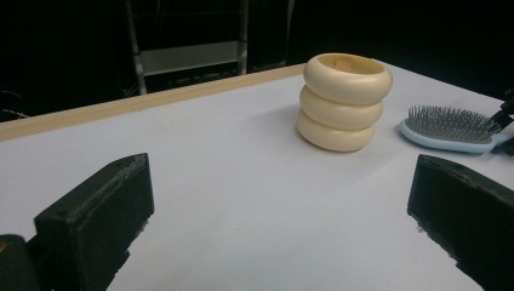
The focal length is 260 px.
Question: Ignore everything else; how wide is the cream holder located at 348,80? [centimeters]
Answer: approx. 9.6 cm

